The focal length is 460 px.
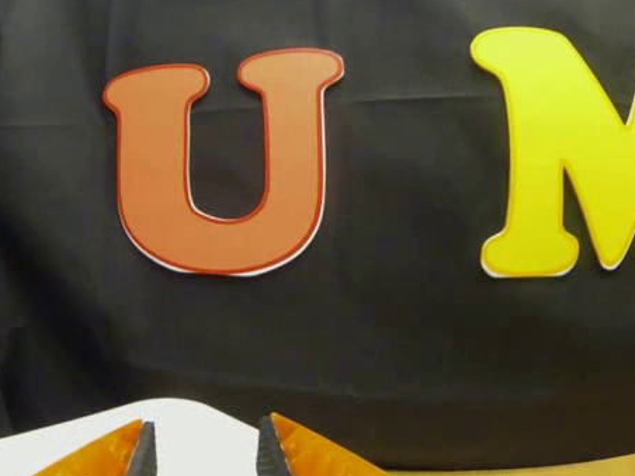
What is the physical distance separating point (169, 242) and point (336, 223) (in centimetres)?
20.4

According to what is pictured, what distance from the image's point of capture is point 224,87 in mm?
498

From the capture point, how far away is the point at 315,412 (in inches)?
20.57

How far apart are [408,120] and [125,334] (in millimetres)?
463

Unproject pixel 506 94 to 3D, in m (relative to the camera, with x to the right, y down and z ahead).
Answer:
(0.213, -0.172, 0.439)

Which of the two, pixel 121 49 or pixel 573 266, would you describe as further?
pixel 121 49

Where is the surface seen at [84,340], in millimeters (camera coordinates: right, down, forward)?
(-323, 168, 558)

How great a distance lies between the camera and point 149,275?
1.744ft

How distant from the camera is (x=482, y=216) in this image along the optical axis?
46.2 cm

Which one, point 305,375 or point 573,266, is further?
point 305,375

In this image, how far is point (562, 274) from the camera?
450 mm

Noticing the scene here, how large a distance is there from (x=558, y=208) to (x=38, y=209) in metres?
0.643

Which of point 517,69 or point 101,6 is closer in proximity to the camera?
point 517,69

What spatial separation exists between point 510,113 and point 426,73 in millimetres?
104

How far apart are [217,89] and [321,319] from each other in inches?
12.98

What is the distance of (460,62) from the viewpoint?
0.449 m

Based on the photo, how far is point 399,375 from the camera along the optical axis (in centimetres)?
49.8

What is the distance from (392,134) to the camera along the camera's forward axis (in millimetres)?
472

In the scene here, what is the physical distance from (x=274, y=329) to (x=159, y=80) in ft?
1.236

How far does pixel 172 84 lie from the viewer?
19.92 inches

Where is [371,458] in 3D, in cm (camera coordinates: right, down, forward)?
(8.7, 32.7, 53.1)
